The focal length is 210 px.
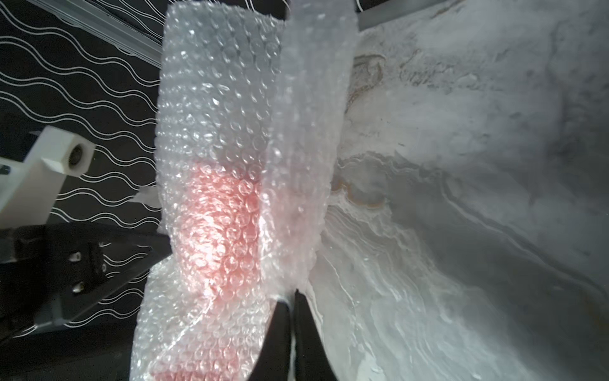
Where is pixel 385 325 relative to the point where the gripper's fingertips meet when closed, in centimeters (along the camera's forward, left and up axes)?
(2.6, -5.0, -2.3)

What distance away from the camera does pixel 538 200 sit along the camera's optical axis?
9.0 cm

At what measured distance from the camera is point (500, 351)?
0.09 metres

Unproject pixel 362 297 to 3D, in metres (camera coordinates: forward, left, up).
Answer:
(0.133, -0.041, -0.064)

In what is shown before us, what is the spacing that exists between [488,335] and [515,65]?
118 millimetres

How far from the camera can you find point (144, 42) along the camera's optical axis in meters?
0.40

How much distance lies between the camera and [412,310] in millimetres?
113

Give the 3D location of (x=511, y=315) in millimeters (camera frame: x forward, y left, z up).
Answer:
(89, -90, -50)

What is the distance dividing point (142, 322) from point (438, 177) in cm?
22.5

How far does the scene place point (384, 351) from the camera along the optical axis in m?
0.12

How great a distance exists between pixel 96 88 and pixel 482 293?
22.53 inches

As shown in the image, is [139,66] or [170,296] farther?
[139,66]

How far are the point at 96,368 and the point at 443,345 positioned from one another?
0.49 meters

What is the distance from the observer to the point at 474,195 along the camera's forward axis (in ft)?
0.34

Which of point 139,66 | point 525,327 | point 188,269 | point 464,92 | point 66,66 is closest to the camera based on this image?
point 525,327

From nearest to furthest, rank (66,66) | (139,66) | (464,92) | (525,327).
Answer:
(525,327)
(464,92)
(66,66)
(139,66)

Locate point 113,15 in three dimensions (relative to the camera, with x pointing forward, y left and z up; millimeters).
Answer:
(361, 311, 272)

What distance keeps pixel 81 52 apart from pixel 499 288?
1.944 ft

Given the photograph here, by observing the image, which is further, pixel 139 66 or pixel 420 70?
pixel 139 66

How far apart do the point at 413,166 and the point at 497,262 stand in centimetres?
5.7

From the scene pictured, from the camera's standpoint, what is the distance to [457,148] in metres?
0.11

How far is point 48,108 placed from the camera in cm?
35.3

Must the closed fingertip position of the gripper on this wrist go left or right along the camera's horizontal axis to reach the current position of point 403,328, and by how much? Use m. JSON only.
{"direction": "right", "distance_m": 0.057}

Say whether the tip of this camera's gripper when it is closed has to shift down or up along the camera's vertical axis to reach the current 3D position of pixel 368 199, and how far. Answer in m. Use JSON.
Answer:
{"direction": "up", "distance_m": 0.043}

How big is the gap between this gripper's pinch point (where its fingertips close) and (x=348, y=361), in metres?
0.07

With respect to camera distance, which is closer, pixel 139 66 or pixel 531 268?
pixel 531 268

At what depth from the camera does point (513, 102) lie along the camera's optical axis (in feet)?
0.33
